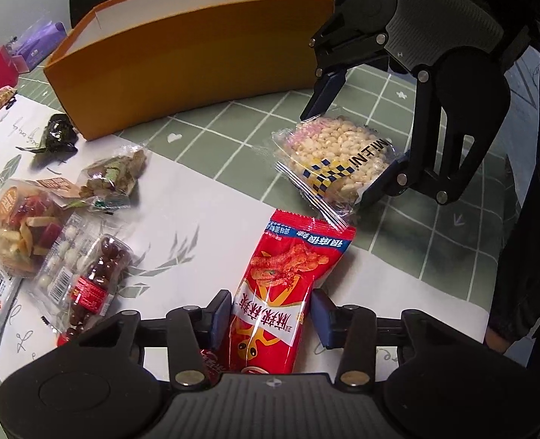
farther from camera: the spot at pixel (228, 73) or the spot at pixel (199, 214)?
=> The spot at pixel (228, 73)
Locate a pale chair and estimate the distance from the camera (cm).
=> Not in this picture
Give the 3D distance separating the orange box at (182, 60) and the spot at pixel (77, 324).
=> 24.1 cm
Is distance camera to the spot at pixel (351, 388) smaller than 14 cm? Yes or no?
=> Yes
